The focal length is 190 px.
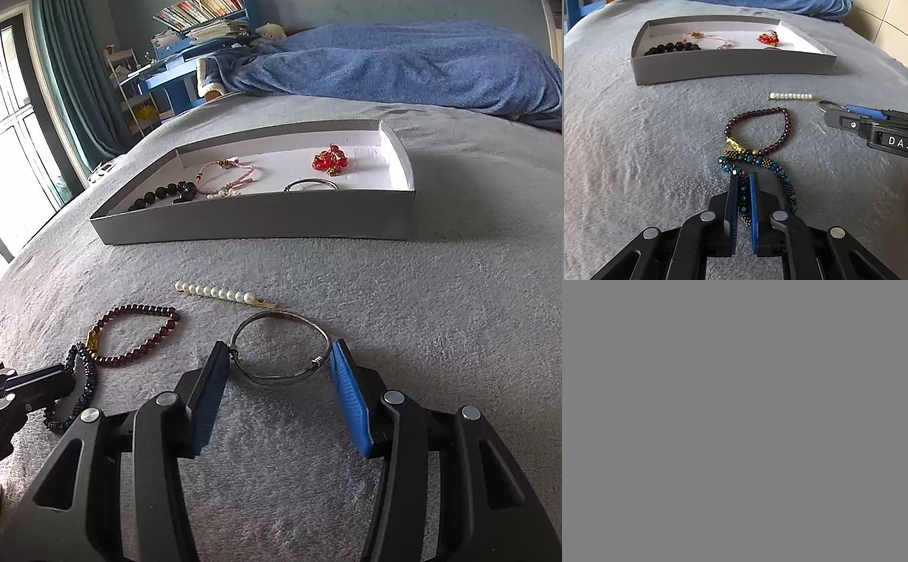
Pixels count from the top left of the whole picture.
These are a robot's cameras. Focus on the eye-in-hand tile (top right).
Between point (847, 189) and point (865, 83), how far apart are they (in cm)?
27.2

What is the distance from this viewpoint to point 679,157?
0.134 meters

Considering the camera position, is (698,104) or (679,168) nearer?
(679,168)

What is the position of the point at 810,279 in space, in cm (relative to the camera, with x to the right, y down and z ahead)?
(2.1, 4.2, 4.0)

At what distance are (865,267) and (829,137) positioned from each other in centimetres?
14.3

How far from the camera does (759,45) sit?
299mm

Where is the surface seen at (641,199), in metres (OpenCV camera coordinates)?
(-0.063, 0.039, 0.107)

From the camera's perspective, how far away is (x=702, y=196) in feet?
0.381

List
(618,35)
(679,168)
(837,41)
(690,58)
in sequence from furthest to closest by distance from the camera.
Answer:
(837,41)
(618,35)
(690,58)
(679,168)

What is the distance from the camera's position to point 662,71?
181 mm

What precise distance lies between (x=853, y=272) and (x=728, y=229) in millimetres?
51

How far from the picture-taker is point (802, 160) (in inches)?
5.70

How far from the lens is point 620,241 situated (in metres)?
0.085

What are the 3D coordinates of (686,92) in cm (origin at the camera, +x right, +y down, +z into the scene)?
(-5.3, -5.0, 18.7)

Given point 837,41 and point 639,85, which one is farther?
point 837,41

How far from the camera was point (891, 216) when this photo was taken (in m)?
0.109

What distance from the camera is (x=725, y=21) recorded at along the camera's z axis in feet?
1.048

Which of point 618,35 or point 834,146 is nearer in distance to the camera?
point 834,146

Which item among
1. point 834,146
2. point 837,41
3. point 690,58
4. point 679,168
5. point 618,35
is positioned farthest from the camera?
point 837,41

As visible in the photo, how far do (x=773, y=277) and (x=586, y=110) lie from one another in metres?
0.224

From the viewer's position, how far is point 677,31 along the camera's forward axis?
0.301 m

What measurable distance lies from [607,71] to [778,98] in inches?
9.24

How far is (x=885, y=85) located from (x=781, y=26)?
0.914ft
